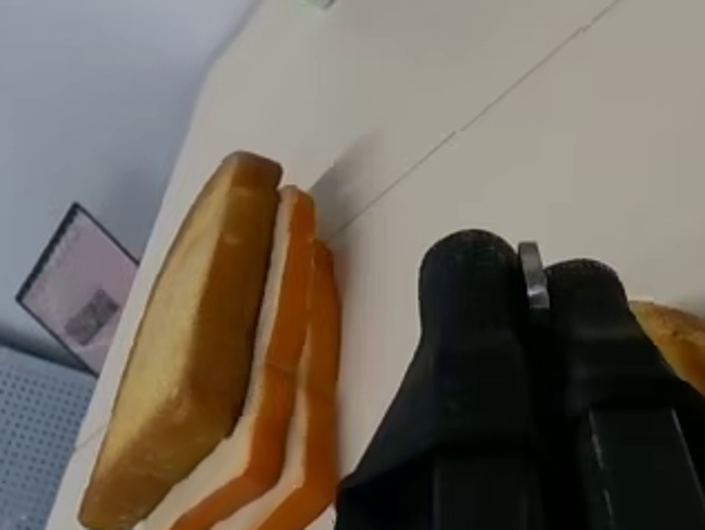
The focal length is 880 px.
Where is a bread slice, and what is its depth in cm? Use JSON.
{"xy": [190, 359], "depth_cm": 28.8}
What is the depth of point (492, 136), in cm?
27.0
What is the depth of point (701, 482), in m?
0.068
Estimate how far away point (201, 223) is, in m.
0.363
